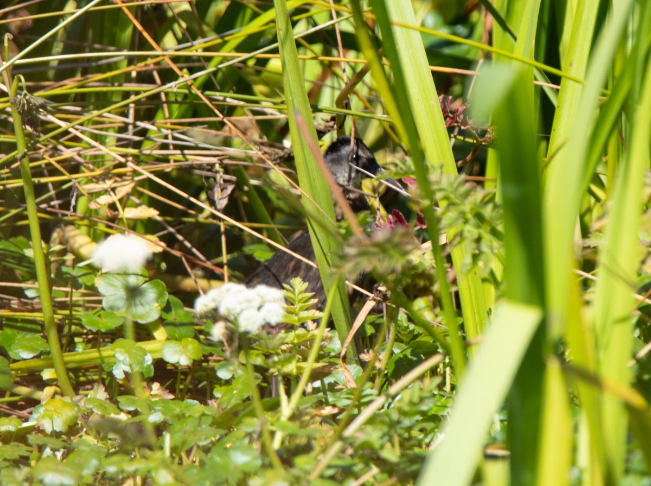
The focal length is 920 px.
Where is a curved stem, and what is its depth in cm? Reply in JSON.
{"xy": [39, 253], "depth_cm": 58.6}
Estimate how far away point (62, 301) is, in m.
0.732
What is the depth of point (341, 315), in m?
0.591
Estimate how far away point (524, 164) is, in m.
0.370
